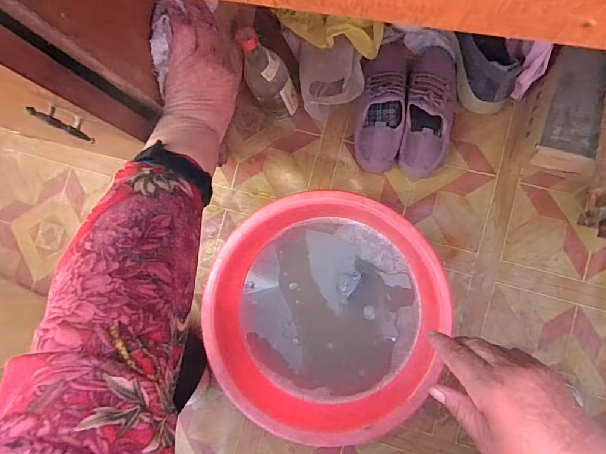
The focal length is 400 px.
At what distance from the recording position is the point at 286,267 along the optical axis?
3.754 feet

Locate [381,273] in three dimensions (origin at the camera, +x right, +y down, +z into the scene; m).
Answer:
(0.138, 0.080, 0.680)

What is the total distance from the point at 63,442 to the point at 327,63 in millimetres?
650

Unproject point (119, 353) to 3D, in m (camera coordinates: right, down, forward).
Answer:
(-0.109, 0.075, 0.245)

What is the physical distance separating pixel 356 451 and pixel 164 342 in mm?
564

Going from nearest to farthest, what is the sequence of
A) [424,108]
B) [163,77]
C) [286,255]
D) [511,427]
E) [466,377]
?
[511,427], [466,377], [163,77], [424,108], [286,255]

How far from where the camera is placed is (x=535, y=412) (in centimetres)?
25.8

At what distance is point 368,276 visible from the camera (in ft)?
2.25

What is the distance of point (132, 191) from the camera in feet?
1.07

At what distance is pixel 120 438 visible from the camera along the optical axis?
21.5 centimetres

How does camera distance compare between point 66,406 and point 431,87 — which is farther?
point 431,87

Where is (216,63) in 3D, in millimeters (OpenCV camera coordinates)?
(-88, -171, 415)

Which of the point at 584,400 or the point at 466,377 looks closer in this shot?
the point at 466,377

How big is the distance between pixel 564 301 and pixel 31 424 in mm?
748

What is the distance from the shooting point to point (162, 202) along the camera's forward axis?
32.9 centimetres

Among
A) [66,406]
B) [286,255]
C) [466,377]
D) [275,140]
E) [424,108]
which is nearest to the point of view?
[66,406]

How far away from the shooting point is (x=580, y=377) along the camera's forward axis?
0.65 meters

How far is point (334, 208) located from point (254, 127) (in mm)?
260

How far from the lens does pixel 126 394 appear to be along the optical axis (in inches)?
9.11

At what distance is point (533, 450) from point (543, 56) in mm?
583

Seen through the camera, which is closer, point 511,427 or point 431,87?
point 511,427

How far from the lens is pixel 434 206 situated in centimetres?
71.5

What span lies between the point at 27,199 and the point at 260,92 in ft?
1.70
